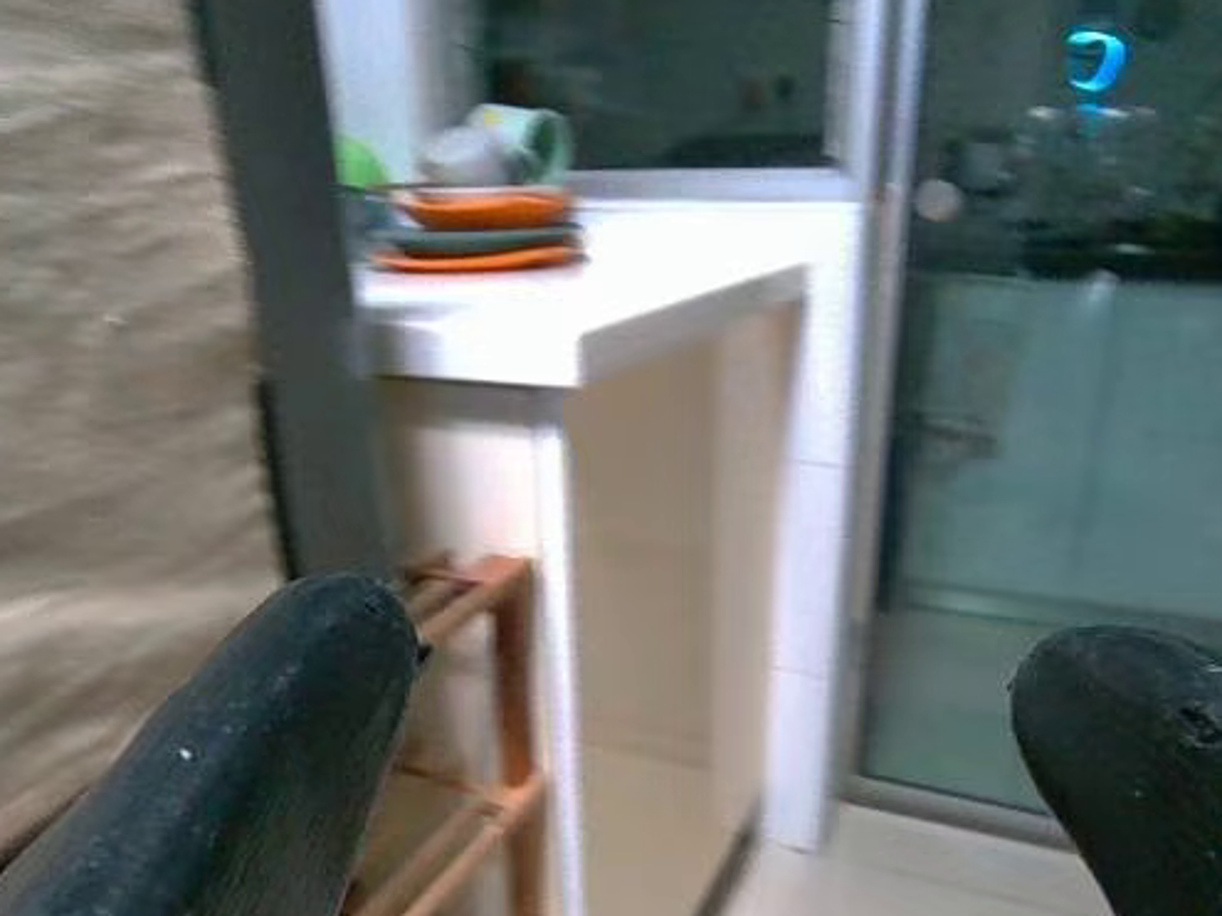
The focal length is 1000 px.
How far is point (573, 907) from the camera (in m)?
0.816
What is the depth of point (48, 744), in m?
0.377
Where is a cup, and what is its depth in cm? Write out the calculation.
Pixel: (534, 134)
Edges: (516, 174), (522, 110)
Size in the image = √((522 - 516)² + (174 - 110)²) = 64 px
Physical size ≈ 6.2 cm
Distance = focal length × physical size / size in the image = 1000 × 6.2 / 64 = 96.9 cm
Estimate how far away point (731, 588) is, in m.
1.026
